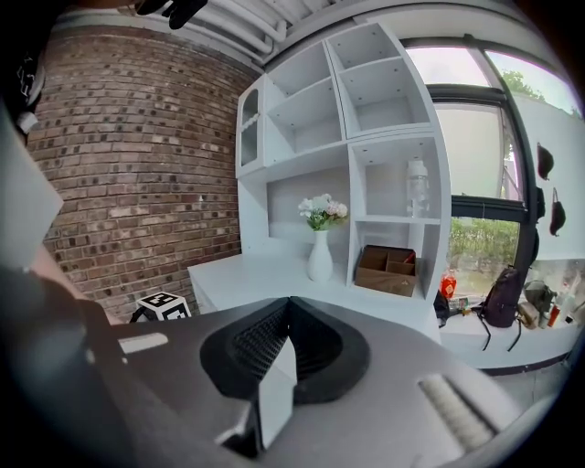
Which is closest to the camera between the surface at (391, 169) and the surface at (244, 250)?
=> the surface at (391, 169)
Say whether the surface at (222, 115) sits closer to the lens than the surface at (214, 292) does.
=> nope
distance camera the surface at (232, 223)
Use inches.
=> 37.6 inches
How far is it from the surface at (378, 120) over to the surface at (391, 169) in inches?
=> 9.6 inches
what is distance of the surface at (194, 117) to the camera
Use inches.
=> 25.0 inches
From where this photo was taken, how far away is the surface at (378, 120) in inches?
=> 18.8 inches
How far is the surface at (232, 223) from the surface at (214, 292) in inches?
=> 23.9 inches
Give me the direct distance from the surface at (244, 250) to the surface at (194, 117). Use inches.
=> 37.7 inches
